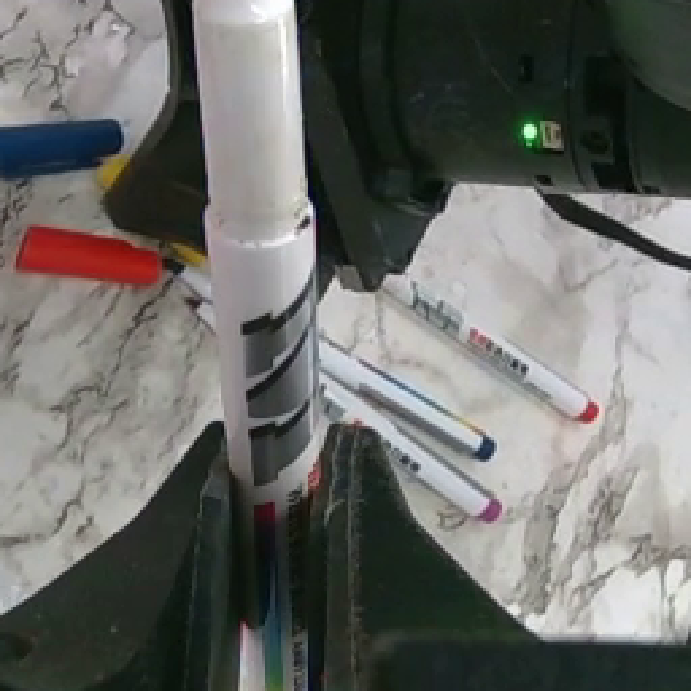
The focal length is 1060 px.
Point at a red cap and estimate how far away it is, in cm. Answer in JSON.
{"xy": [63, 252], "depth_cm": 29.4}
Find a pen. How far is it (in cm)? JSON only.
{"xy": [506, 357], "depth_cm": 38.8}
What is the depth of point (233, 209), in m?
0.092
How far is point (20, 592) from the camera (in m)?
0.275
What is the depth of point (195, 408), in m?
0.318
